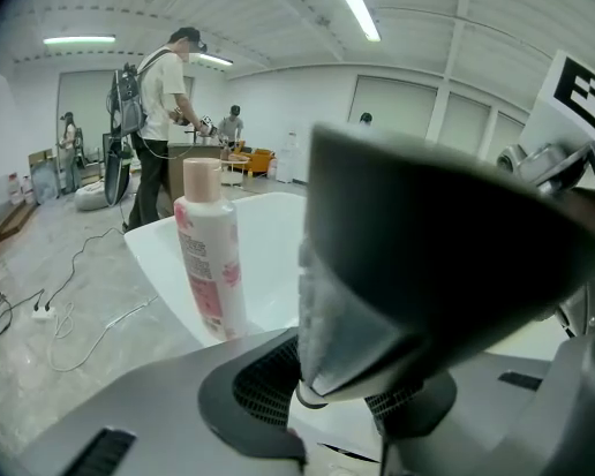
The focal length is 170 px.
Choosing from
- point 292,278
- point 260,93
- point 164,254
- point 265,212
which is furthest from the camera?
point 260,93

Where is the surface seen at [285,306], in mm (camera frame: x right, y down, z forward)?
(-65, 336, 833)

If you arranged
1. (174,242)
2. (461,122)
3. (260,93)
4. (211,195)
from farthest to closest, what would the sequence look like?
(260,93) → (461,122) → (174,242) → (211,195)

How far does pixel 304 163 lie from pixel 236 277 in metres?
3.986

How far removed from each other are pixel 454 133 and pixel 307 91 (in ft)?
9.994

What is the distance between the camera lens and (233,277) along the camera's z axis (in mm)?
165

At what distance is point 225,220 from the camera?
0.433ft

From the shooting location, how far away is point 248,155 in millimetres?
4080

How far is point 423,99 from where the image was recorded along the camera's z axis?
209.5 centimetres

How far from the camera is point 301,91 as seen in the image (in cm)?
318.7

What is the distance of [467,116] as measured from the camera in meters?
1.765

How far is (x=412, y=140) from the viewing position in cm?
247.7

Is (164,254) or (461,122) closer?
(164,254)

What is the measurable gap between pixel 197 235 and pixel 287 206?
2.578 ft

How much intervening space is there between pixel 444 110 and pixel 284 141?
329.0 centimetres

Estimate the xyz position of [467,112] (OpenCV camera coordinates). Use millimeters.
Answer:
(2794, -2222, 1734)

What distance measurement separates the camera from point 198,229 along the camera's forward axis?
12.9 centimetres

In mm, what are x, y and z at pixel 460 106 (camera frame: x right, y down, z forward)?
(2680, -2325, 1767)

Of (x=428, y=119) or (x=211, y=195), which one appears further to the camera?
(x=428, y=119)

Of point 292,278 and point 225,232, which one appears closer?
point 225,232

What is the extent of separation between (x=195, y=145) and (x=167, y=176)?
0.314m

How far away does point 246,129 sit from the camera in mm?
4318

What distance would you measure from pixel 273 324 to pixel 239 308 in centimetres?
62.4
